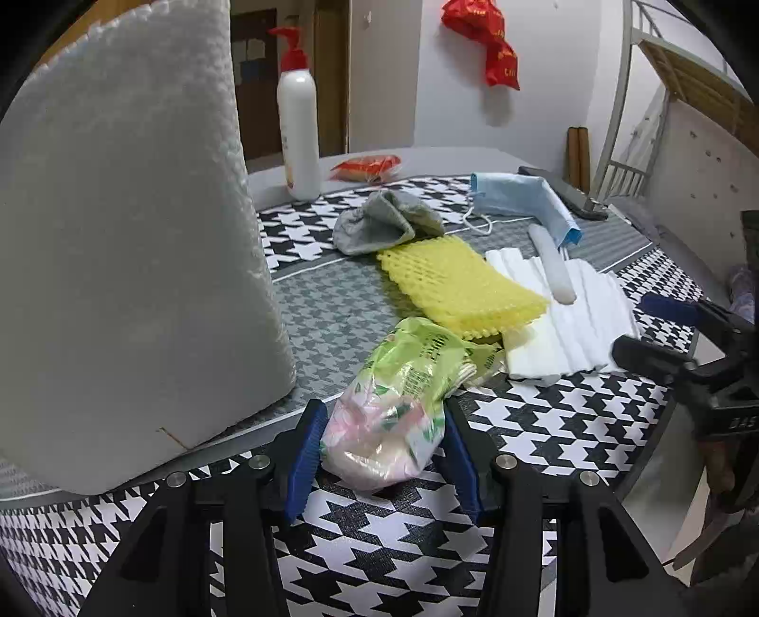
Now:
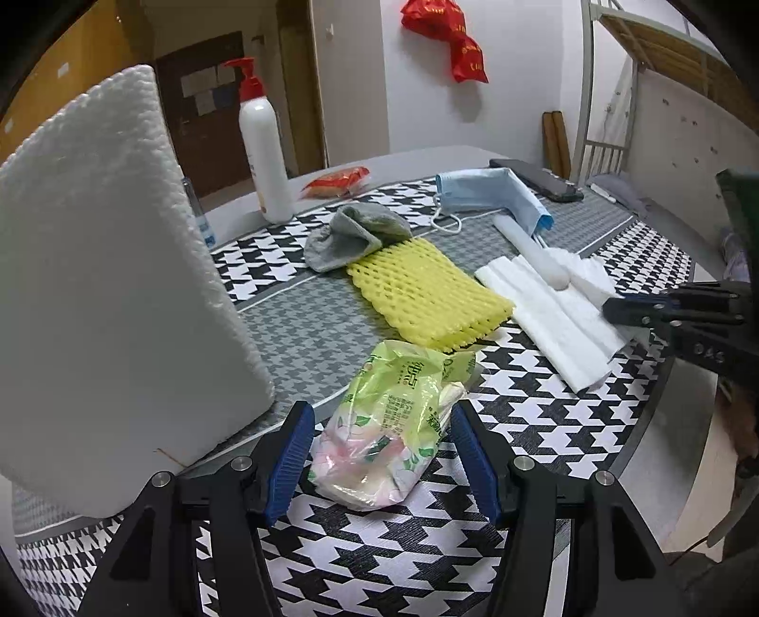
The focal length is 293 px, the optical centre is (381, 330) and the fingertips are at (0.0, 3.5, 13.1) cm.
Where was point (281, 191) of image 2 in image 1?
[313, 167]
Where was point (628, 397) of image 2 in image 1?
[639, 419]
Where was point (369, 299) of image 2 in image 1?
[397, 281]
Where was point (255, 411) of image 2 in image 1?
[273, 396]
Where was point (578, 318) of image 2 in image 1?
[600, 336]
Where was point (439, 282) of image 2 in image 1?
[470, 274]
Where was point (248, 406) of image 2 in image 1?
[266, 391]
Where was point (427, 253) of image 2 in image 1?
[458, 249]
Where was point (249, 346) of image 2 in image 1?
[281, 325]
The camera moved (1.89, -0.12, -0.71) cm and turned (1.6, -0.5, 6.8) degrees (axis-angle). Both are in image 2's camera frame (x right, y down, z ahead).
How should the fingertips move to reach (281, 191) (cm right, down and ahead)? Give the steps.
Match in image 1: (313, 167)
Lens distortion: too large to triangulate
Estimated depth ≈ 26.9 cm
Right of the camera ≈ -10.6 cm
Down from the camera ≈ -14.6 cm
From the fingertips = (right, down, depth) - fingertips = (-10.6, -14.6, 26.9) - (0.0, 3.5, 13.1) = (-10.6, -18.1, 13.8) cm
Would the fingertips close on that exact spot? no
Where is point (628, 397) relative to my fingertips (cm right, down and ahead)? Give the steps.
Match in image 1: (639, 419)
Lens distortion: too large to triangulate
Estimated depth ≈ 12.9 cm
Right of the camera ≈ 15.2 cm
Down from the camera ≈ 4.2 cm
From the fingertips = (right, down, depth) - fingertips = (15.2, 4.2, 12.9) - (0.0, 3.5, 13.1) = (15.2, 0.7, -0.2) cm
Would the fingertips close on that exact spot? no
